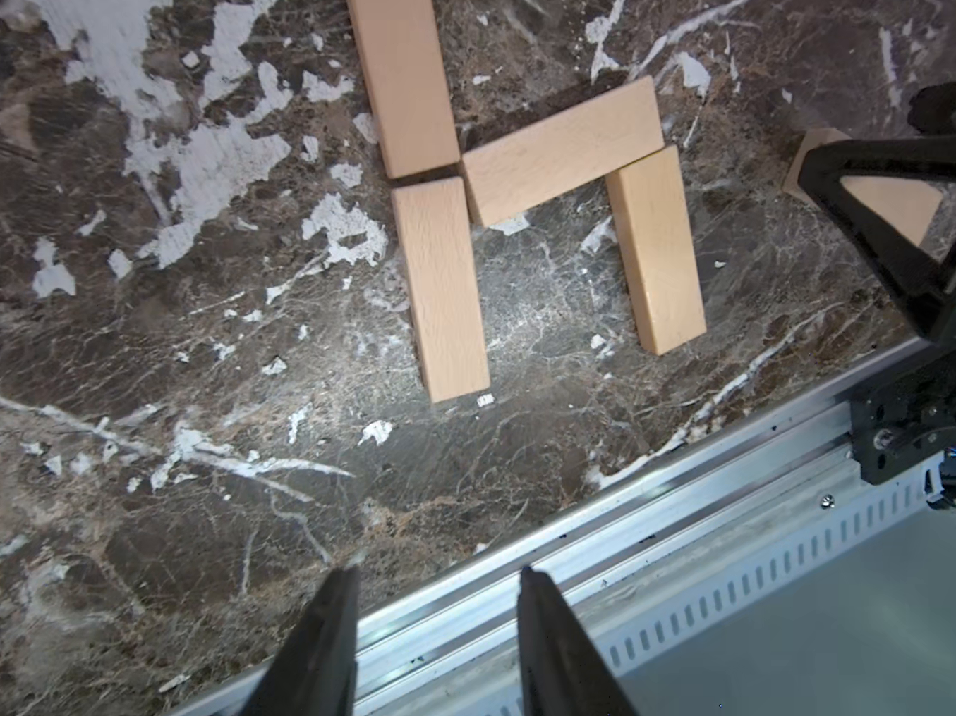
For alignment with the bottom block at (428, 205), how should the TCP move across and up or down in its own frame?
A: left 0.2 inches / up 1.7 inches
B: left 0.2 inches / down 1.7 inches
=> A: left 0.2 inches / up 1.7 inches
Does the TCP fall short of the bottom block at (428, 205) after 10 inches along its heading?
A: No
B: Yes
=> A: No
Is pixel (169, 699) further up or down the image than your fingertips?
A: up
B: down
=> B: down
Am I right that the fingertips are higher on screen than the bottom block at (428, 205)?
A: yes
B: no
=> B: no
